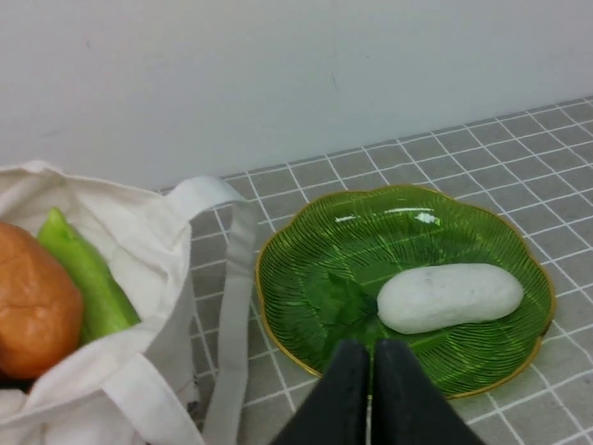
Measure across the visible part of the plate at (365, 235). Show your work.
Real span ~ 23.2 cm
Edges: (257, 262), (553, 312)
Span in pixels = sqrt((553 - 257)**2 + (312 - 262)**2) = 300 px
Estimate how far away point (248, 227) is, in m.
0.44
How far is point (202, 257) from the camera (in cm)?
50.8
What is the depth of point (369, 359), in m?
0.10
